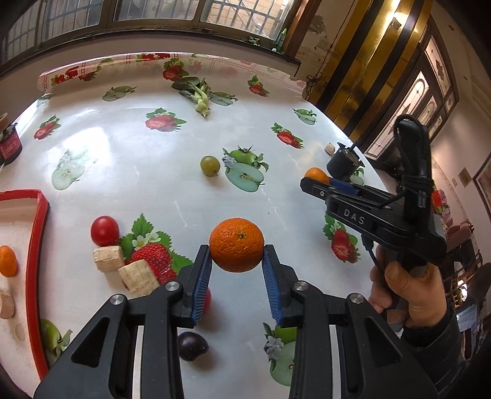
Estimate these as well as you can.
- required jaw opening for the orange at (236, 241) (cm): 3
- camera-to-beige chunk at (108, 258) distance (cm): 13
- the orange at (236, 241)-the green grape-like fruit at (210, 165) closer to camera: orange
